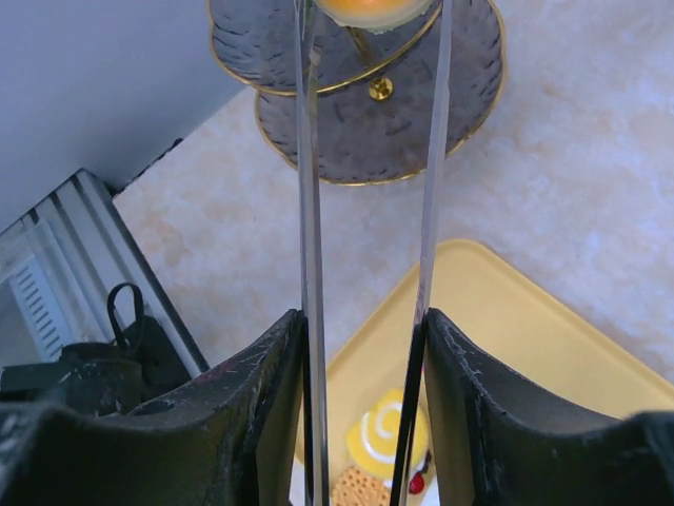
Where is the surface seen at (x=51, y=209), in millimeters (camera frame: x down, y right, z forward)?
(-49, -316, 533)

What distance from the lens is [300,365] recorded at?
120 millimetres

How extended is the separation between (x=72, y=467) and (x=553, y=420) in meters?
0.059

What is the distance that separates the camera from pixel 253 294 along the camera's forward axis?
1.382 feet

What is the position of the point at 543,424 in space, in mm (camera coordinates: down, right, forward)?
(24, 29, 61)

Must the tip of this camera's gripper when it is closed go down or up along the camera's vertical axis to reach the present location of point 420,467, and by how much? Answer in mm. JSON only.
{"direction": "down", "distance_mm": 125}

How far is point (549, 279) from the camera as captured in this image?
34.3 cm

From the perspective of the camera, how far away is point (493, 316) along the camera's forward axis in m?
0.344

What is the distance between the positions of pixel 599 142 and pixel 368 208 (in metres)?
0.206

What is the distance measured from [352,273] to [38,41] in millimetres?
348

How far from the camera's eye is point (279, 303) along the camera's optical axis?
41.0cm

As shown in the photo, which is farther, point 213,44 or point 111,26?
point 111,26

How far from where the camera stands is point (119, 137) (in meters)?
0.535

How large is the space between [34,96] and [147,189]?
0.127m

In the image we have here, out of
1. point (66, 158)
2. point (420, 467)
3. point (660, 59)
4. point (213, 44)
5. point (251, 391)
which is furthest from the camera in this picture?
point (66, 158)

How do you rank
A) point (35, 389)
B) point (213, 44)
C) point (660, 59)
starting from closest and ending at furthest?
point (35, 389)
point (213, 44)
point (660, 59)

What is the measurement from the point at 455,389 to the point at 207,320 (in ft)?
1.205

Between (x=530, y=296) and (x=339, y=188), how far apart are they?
196mm

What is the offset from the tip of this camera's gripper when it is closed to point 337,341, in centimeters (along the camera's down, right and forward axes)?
(5.2, -0.9, 23.4)

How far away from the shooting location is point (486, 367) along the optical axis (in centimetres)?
9.4

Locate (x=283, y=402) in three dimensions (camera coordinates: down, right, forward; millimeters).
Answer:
(32, -11, 100)

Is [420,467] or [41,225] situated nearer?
[420,467]

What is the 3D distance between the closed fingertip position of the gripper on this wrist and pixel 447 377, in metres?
0.053

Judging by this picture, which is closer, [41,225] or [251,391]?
[251,391]

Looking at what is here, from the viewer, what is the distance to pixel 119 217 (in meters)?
0.510

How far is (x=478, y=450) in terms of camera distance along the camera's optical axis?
2.71 inches

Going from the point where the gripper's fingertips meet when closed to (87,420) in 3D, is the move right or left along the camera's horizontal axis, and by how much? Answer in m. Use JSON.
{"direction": "left", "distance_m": 0.031}
